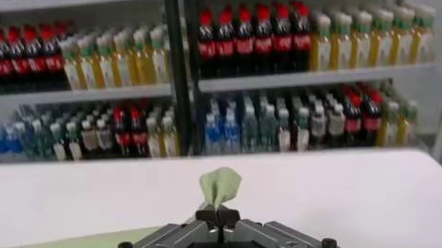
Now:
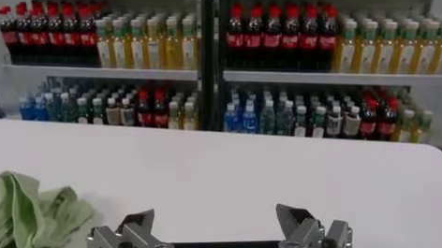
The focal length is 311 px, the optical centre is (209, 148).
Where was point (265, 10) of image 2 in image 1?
[235, 15]
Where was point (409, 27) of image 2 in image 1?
[384, 18]
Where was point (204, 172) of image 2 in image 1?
[170, 210]
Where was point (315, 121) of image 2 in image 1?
[298, 123]
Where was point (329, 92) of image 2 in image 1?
[310, 91]
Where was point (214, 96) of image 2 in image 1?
[192, 109]
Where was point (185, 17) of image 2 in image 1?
[153, 30]
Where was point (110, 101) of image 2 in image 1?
[84, 125]
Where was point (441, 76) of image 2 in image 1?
[422, 65]
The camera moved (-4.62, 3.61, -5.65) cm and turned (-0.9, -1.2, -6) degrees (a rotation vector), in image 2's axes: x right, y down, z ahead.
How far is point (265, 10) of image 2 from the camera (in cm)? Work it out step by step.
Same point in image 1: (235, 15)
Lens distortion: small
With the camera's turn undone = (235, 15) rotated by (0.9, 1.2, 6) degrees = (256, 13)
Disparity in x = 256 - 265 = -9 px, too small to triangulate
Depth ≈ 124.9 cm
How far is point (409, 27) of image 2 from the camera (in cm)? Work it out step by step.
Same point in image 1: (384, 18)
Lens distortion: small
With the camera's turn undone = (384, 18) rotated by (0.9, 1.2, 6) degrees = (407, 30)
Disparity in y = 30 - 27 = 3 px, too small to triangulate
Depth ≈ 112.4 cm
